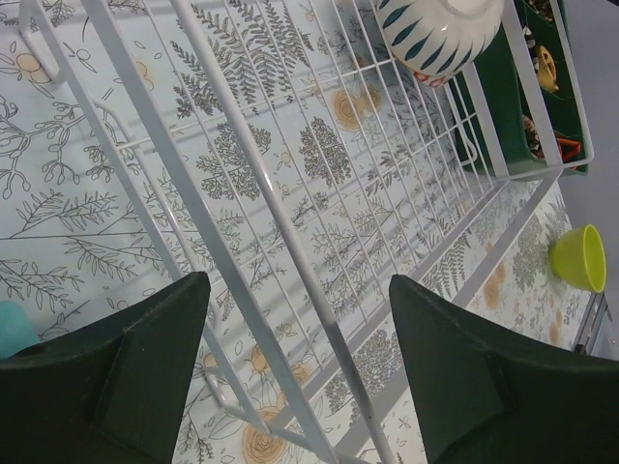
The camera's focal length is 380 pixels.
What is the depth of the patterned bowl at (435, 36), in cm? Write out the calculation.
True span: about 9.3 cm
Opposite edges: (388, 43), (489, 43)
Span in the image = 489 - 388 = 101 px
Depth = focal length * true span / span in the image = 380 * 9.3 / 101 = 35.0 cm
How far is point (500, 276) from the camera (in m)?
0.520
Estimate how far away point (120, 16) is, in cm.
23.8
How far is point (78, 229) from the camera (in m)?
0.209
